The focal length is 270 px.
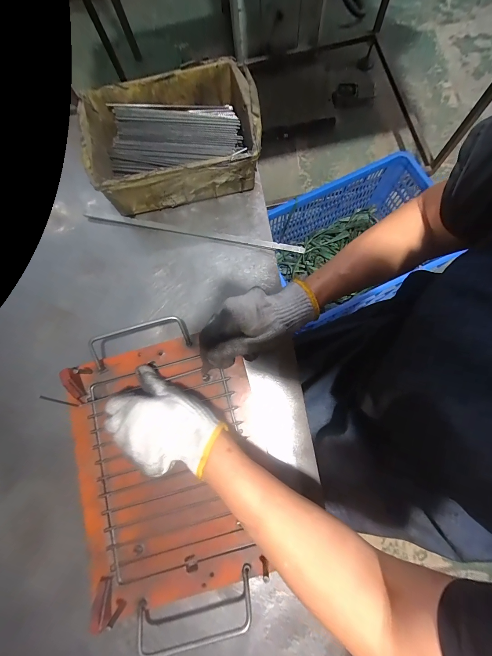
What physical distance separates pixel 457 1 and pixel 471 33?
215mm

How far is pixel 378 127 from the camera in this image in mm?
1199

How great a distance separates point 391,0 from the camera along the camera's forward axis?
4.226 feet

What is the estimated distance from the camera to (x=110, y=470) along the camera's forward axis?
0.346 meters

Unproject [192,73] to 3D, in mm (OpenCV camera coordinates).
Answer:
(-80, -382, 398)

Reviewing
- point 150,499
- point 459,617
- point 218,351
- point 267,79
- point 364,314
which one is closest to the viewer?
point 459,617

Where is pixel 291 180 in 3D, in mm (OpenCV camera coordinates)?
(210, -675, 1213)

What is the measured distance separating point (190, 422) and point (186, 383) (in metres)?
0.096

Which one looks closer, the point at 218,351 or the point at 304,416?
the point at 218,351

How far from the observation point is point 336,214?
1.066 metres

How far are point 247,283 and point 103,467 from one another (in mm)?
320

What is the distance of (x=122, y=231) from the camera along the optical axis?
16.65 inches

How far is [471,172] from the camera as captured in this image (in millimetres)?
240

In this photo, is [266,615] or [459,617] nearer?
[459,617]

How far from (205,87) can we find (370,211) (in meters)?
0.905

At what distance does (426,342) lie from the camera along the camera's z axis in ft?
0.874

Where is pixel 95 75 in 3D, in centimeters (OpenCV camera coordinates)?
(-76.0, -127.9, 134.3)

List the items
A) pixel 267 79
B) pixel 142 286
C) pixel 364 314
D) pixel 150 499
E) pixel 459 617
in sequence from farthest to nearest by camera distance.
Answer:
pixel 267 79
pixel 364 314
pixel 142 286
pixel 150 499
pixel 459 617

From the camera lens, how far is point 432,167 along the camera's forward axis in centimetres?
102.3

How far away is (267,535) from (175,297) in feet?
1.032

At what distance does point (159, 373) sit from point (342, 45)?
1.580 metres

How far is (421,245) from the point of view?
0.306 m

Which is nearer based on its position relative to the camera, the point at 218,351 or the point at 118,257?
the point at 218,351
